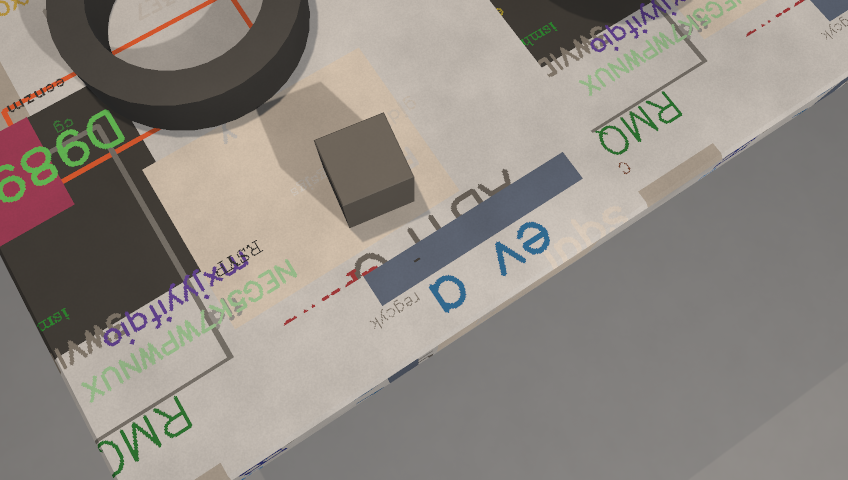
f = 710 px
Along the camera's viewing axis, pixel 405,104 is 31.2 centimeters out.
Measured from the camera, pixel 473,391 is 114.0 centimeters away.
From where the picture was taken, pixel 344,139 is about 27.5 centimeters away.
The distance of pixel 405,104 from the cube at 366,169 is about 5.4 centimeters.
